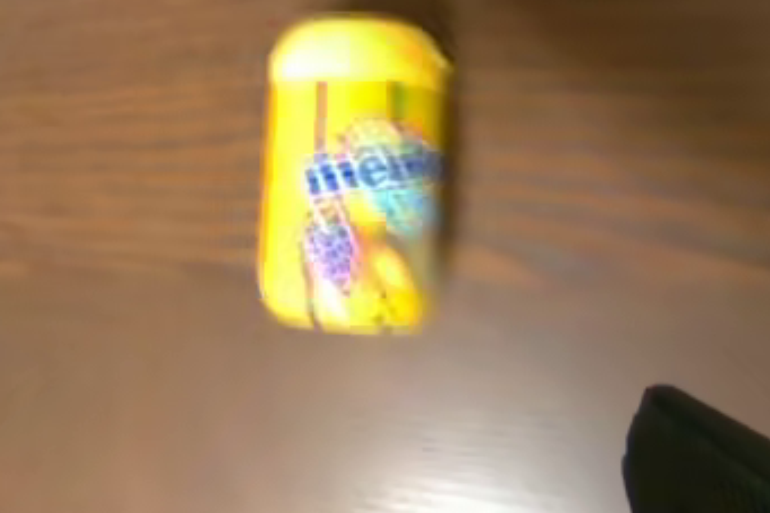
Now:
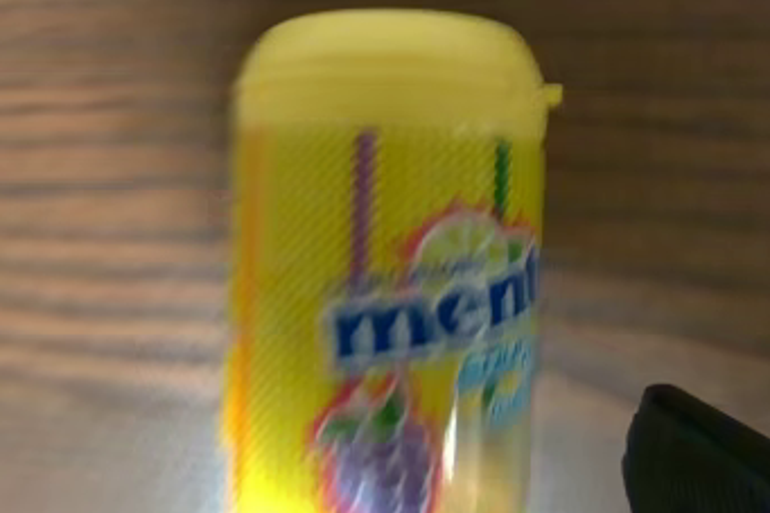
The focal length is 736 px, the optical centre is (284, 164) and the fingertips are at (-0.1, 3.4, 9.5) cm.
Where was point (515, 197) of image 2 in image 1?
[407, 114]
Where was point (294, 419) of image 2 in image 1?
[288, 229]
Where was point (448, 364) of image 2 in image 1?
[363, 198]
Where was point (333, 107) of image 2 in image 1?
[307, 68]
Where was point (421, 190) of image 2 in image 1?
[349, 108]
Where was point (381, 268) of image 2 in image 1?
[329, 148]
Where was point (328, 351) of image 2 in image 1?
[303, 191]
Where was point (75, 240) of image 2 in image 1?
[196, 174]
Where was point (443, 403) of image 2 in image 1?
[361, 218]
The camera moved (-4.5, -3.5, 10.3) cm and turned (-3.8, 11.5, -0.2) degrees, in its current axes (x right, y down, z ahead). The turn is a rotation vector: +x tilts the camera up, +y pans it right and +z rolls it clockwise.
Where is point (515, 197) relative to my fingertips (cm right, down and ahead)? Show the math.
In image 1: (407, 114)
Lens distortion: small
Without the rotation = (407, 114) rotated by (3.8, -11.5, 0.2) degrees = (259, 66)
Disparity in x = 259 - 515 = -256 px
Pixels from centre = 259 - 284 = -25 px
Depth = (focal length · move right - pixels from centre · move ahead) / disparity = (736 · (-4.5) - (-25) · 10.3) / (-256) = (-3312 - (-257.5)) / (-256) = -3054.5 / (-256) = 11.9 cm
Right of the camera = (x - centre x) · depth / focal length = (515 - 284) · 11.9 / 736 = 3.7 cm
Down from the camera = (y - centre y) · depth / focal length = (197 - 164) · 11.9 / 736 = 0.5 cm
Offset = (right, down, depth) - fingertips = (3.7, 0.5, 11.9) - (-0.1, 3.4, 9.5) = (3.8, -2.9, 2.4) cm
Between the fingers? no
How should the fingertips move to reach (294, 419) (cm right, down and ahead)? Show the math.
In image 1: (288, 229)
Lens distortion: small
Without the rotation = (288, 229) rotated by (3.8, -11.5, 0.2) degrees = (138, 180)
Disparity in y = 180 - 419 = -239 px
Pixels from centre = 180 - 164 = 16 px
Depth = (focal length · move down - pixels from centre · move ahead) / disparity = (736 · (-3.5) - 16 · 10.3) / (-239) = (-2576 - 164.8) / (-239) = -2740.8 / (-239) = 11.5 cm
Right of the camera = (x - centre x) · depth / focal length = (294 - 284) · 11.5 / 736 = 0.2 cm
Down from the camera = (y - centre y) · depth / focal length = (419 - 164) · 11.5 / 736 = 4.0 cm
Offset = (right, down, depth) - fingertips = (0.2, 4.0, 11.5) - (-0.1, 3.4, 9.5) = (0.3, 0.6, 2.0) cm
Between the fingers? maybe
